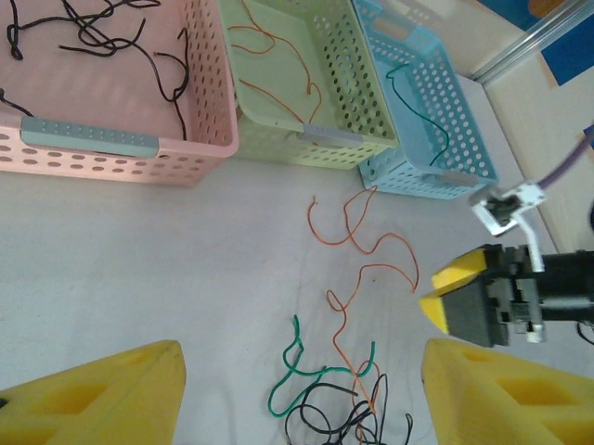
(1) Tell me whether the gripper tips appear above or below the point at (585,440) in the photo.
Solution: above
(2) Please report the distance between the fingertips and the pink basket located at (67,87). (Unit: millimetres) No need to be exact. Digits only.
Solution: 342
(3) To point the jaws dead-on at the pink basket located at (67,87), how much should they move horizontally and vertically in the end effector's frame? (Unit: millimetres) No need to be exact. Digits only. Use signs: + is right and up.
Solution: (-207, 41)
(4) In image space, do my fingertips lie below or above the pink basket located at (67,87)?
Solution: below
